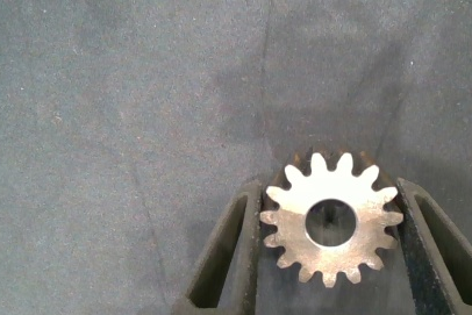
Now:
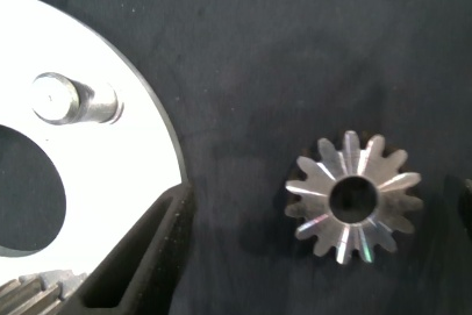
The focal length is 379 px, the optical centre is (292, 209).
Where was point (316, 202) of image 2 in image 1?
moved
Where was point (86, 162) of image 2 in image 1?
out of view
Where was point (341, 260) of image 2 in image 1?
moved
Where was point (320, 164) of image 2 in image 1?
moved
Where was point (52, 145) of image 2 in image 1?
out of view
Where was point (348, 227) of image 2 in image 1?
moved
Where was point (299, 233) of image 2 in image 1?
moved
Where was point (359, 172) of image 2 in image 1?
moved
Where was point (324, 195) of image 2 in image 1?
moved
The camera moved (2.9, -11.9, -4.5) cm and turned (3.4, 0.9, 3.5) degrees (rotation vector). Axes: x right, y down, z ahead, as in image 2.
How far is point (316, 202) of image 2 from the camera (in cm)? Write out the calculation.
Match in image 1: it moved, so can't triangulate
Estimated depth ≈ 12.4 cm
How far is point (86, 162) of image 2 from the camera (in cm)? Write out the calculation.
Match in image 1: out of view, so can't triangulate
Estimated depth ≈ 13.4 cm
